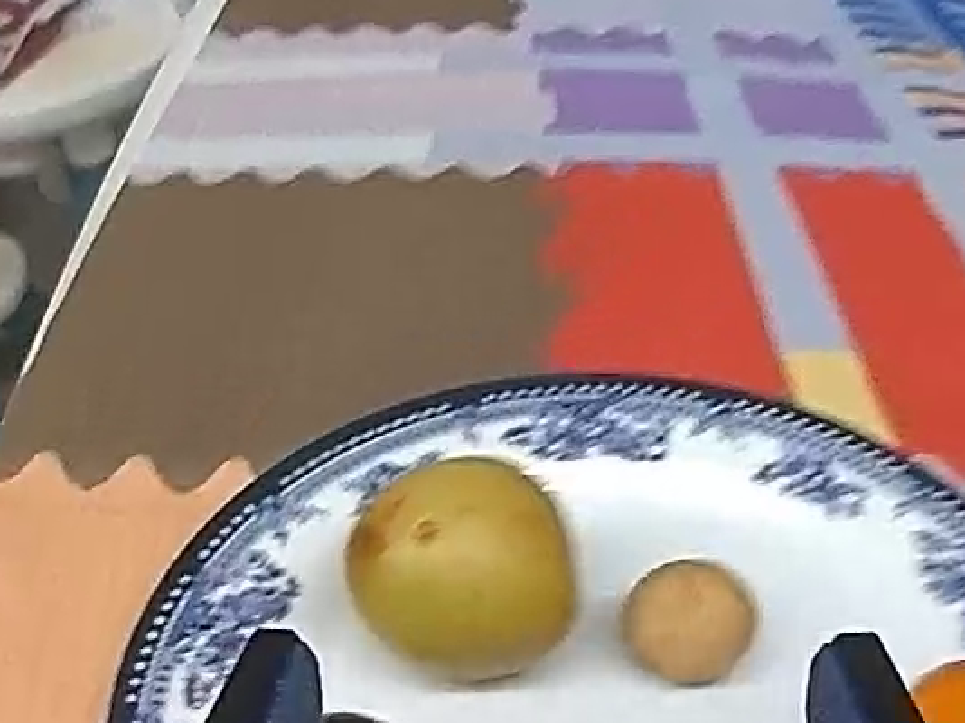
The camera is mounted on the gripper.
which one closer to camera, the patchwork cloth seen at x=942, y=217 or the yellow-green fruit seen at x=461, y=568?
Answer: The yellow-green fruit.
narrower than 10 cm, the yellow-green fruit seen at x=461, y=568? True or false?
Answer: True.
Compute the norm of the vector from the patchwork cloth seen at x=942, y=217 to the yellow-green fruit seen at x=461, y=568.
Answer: 282 mm.
